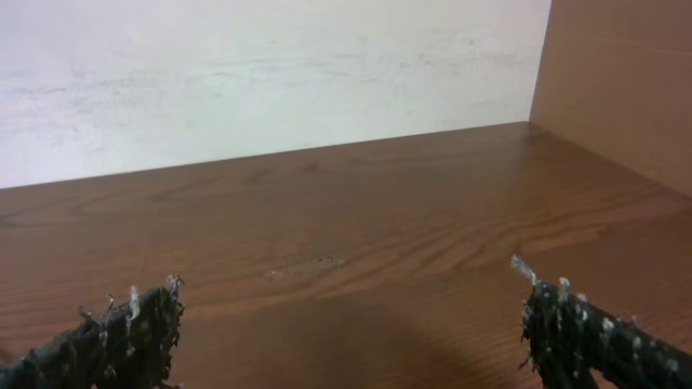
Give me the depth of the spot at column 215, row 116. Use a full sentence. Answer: By my estimate, the spot at column 215, row 116 is 22.1 inches from the camera.
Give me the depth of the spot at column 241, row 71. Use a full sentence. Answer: By my estimate, the spot at column 241, row 71 is 21.2 inches from the camera.
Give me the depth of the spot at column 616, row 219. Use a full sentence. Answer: By my estimate, the spot at column 616, row 219 is 16.2 inches from the camera.
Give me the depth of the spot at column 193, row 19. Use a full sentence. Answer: By my estimate, the spot at column 193, row 19 is 19.4 inches from the camera.
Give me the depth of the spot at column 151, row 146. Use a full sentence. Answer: By my estimate, the spot at column 151, row 146 is 22.0 inches from the camera.
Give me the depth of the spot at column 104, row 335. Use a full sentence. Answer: By my estimate, the spot at column 104, row 335 is 2.9 inches from the camera.
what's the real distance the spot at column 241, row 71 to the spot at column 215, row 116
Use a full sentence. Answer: A straight line from the spot at column 241, row 71 to the spot at column 215, row 116 would be 3.2 inches long.
